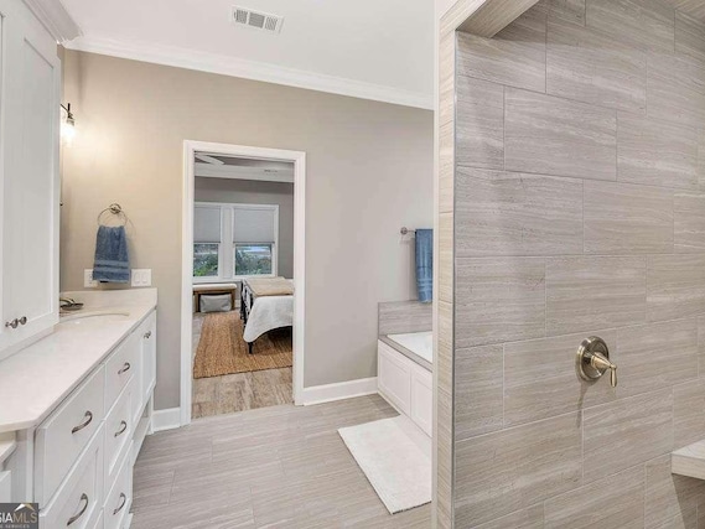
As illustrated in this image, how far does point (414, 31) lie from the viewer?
225 cm

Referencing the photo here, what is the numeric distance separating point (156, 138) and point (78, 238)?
2.92ft

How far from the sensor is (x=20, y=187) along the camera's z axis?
1262 millimetres

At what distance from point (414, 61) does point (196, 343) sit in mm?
4266

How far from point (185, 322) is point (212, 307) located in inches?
173

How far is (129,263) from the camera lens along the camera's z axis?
246cm

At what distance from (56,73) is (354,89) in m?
2.11

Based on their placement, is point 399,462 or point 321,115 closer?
point 399,462

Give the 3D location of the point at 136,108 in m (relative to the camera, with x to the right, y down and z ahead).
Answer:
(-1.56, -1.13, 2.47)

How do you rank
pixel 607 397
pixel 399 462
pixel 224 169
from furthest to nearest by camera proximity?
pixel 224 169 → pixel 399 462 → pixel 607 397

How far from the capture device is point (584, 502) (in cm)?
118

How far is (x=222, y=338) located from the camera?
16.2 feet

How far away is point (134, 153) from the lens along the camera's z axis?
8.10 feet

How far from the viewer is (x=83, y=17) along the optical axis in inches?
85.4

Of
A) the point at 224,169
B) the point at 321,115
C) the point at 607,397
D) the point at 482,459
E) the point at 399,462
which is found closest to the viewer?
the point at 482,459

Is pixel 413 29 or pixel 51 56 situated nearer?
pixel 51 56

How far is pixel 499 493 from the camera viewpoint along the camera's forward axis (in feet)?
3.44

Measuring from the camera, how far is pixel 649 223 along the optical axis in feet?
4.14

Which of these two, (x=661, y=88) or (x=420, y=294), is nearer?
(x=661, y=88)

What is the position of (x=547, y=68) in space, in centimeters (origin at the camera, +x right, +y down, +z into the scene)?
(63, -64, 110)

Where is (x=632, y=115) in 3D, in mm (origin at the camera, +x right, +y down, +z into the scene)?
(1029, -546, 1235)

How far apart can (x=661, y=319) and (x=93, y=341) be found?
2291mm

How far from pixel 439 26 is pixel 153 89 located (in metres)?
2.33
